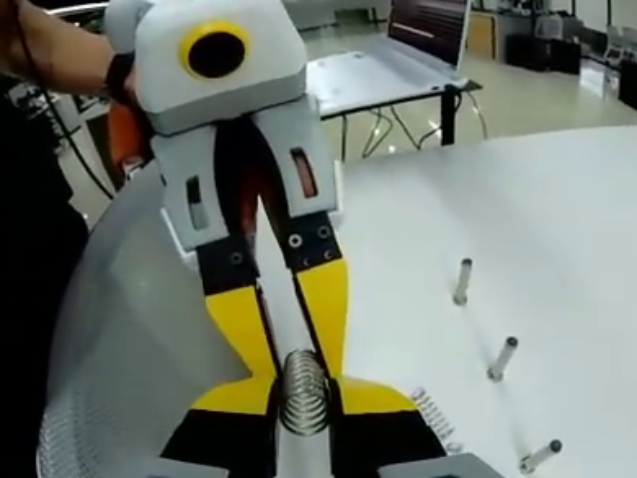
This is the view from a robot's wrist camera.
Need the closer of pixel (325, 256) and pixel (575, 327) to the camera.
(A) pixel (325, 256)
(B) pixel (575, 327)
A
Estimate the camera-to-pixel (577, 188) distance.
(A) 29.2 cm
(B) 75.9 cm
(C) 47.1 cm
C
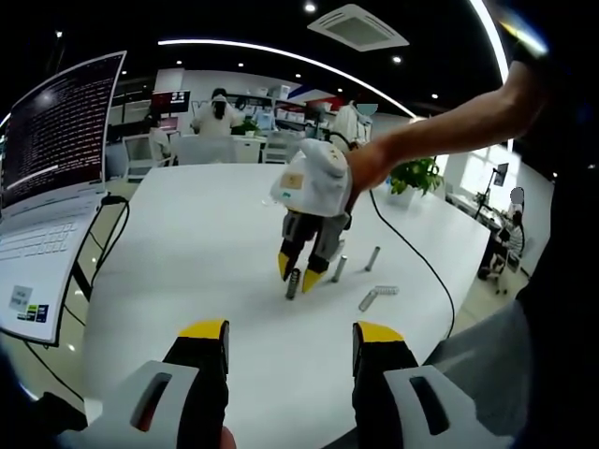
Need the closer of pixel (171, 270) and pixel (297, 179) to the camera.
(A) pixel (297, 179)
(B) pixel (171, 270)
A
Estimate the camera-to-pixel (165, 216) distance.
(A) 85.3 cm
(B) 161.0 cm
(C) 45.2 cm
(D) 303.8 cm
C
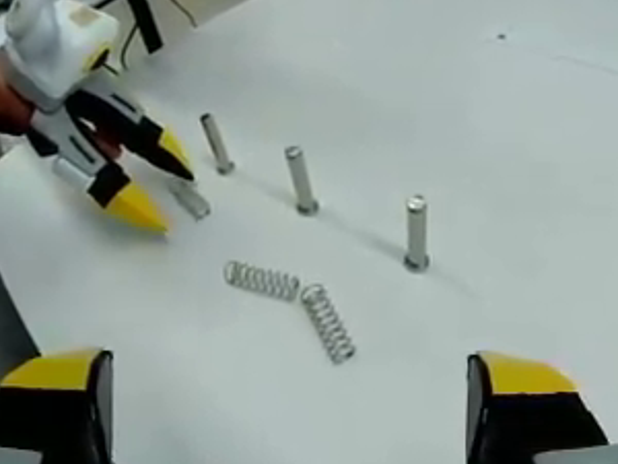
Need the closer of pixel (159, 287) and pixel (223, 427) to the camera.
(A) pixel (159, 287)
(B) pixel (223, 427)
B
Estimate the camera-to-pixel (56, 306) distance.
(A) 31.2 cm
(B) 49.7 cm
A
